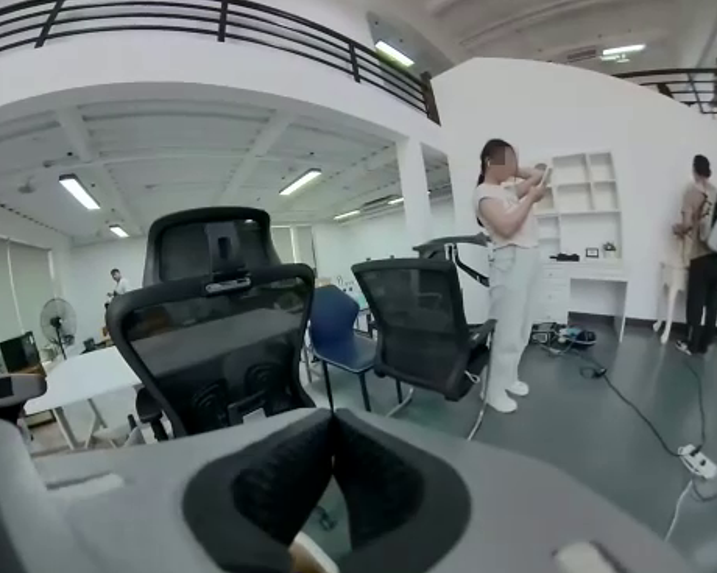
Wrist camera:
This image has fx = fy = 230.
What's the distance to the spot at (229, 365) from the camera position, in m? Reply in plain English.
The camera's distance to the spot at (229, 365) comes out to 0.55 m.

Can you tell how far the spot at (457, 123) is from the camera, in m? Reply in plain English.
From the viewpoint of this photo, the spot at (457, 123) is 2.98 m away.

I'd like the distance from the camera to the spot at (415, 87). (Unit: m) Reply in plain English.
The photo places the spot at (415, 87) at a depth of 3.10 m.

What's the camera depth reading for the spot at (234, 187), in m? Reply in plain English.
The distance between the lens and the spot at (234, 187) is 3.46 m.

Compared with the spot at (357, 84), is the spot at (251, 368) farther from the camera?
no

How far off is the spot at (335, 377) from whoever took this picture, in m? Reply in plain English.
The scene depth at the spot at (335, 377) is 1.98 m.

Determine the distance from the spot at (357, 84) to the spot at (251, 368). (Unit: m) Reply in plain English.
The distance from the spot at (357, 84) to the spot at (251, 368) is 2.74 m.

